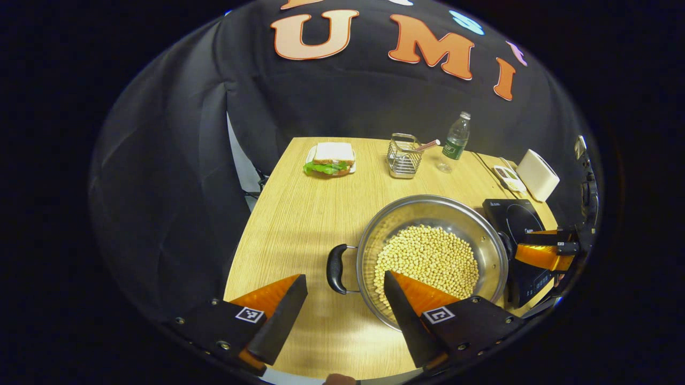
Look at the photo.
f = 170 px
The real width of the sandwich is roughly 10.5 centimetres.
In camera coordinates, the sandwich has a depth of 41.2 centimetres.
